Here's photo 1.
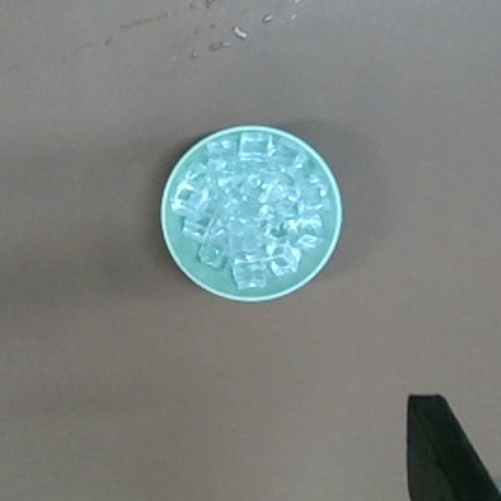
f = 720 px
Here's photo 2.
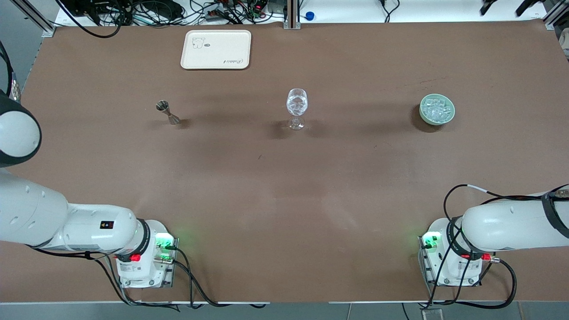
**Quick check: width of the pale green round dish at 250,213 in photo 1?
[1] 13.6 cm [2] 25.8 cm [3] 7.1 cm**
[1]

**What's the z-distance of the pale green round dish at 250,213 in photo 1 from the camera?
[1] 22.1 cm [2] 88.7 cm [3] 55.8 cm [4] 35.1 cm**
[3]

